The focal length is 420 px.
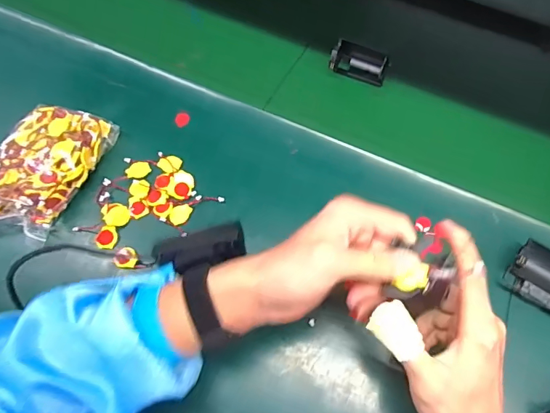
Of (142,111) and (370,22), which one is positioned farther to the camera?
(370,22)

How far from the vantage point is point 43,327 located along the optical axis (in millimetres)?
326

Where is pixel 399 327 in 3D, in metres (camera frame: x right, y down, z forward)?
(0.086, 0.082, 0.282)

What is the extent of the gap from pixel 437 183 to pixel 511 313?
0.499 ft

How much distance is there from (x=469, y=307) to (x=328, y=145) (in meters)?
0.255

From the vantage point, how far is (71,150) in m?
0.475

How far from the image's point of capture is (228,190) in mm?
472

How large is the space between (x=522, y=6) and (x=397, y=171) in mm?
541

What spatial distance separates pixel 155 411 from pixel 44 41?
1.560 feet

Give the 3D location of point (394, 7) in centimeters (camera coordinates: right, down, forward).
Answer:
(21.9, -36.1, 71.8)

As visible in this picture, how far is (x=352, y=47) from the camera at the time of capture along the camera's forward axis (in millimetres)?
528

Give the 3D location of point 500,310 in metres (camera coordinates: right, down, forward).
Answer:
(0.225, 0.103, 0.394)

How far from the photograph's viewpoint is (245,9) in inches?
29.49

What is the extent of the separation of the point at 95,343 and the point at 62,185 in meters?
0.214

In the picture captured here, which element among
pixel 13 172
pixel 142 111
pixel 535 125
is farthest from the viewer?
pixel 535 125

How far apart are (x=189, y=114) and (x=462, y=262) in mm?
355

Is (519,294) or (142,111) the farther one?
(142,111)

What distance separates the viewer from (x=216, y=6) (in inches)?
29.79

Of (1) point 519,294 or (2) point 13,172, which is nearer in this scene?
(1) point 519,294

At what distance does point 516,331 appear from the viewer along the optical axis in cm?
38.5

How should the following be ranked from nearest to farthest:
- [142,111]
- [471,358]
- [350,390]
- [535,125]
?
[471,358] → [350,390] → [142,111] → [535,125]

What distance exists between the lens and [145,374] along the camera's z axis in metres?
0.314

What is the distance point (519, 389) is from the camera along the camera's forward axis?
0.368 metres
